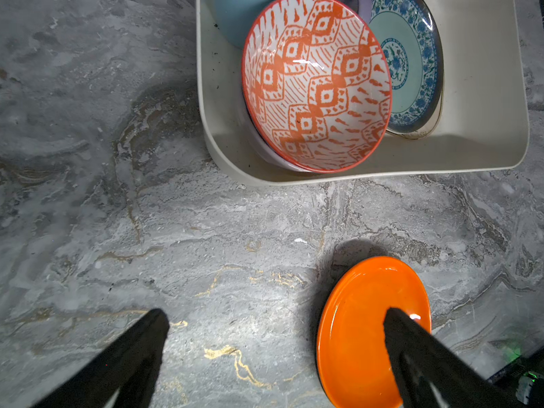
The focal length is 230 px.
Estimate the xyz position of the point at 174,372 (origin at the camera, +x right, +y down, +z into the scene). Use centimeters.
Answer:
(-8.2, 13.1, 20.2)

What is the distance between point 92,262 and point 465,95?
472mm

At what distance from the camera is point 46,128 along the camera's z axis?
6.88 inches

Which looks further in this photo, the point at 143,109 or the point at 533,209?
the point at 533,209

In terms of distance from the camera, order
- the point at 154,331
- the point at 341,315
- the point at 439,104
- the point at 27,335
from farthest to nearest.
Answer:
1. the point at 439,104
2. the point at 341,315
3. the point at 27,335
4. the point at 154,331

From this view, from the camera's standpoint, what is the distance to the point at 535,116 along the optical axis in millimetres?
402

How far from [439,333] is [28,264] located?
0.43 m

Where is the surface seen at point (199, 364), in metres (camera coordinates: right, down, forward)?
(-0.063, 0.130, 0.209)

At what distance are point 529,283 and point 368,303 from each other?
1.112 feet

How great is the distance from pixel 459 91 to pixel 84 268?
0.48 m

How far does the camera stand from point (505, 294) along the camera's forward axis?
0.36m

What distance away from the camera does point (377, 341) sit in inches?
10.26

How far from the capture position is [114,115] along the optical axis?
18.9 cm

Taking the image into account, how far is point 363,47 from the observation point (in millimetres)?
172

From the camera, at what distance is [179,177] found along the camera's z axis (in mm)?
205

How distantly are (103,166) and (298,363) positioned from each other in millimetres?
246

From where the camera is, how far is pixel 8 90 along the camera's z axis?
168 mm

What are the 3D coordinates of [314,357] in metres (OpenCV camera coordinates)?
(0.044, 0.147, 0.245)

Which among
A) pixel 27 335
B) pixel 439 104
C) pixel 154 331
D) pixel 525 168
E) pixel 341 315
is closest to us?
pixel 154 331

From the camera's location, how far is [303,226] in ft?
0.80

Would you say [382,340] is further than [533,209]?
No

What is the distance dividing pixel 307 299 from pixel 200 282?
10.9cm
